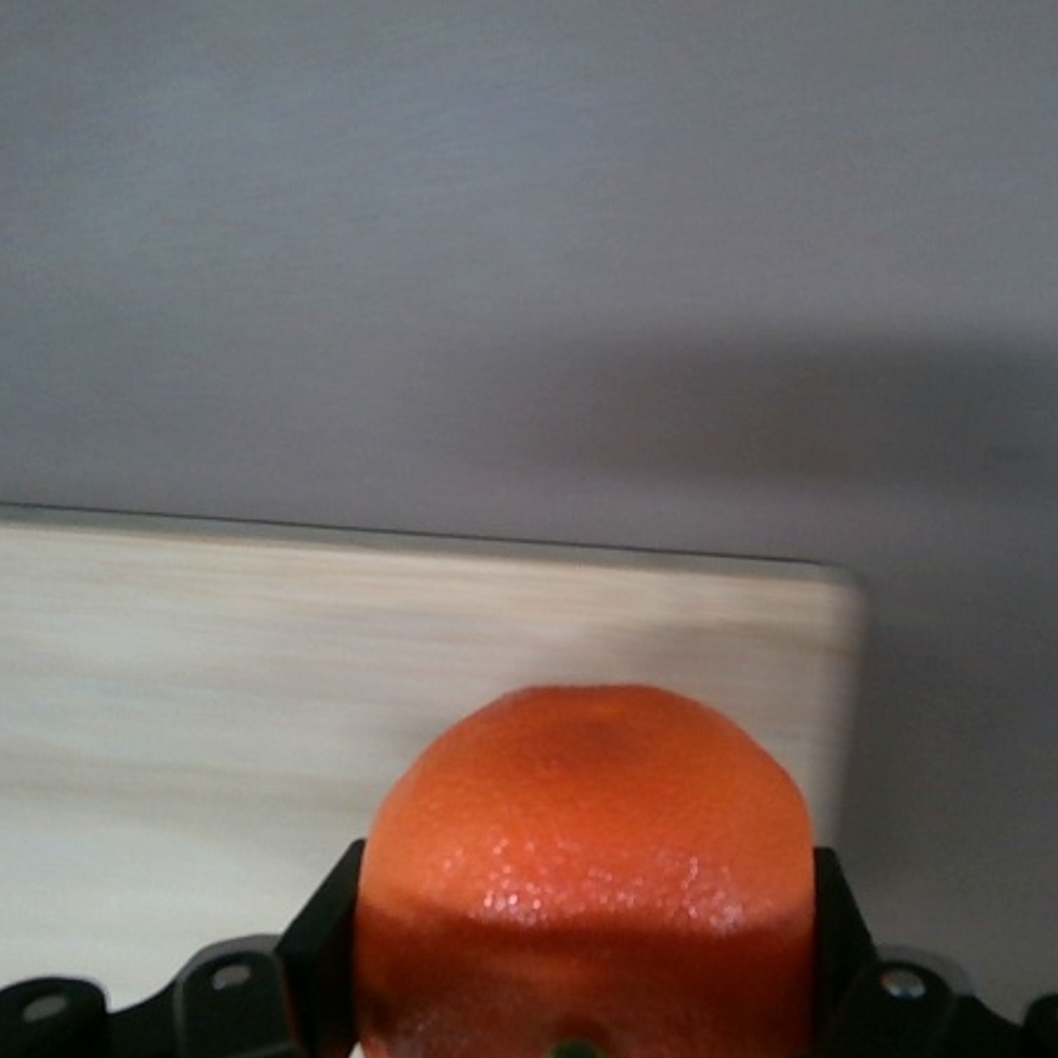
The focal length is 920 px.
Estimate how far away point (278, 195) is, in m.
0.192
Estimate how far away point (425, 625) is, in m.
0.205
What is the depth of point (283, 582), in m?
0.202
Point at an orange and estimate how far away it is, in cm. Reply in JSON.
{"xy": [582, 926], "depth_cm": 12.0}
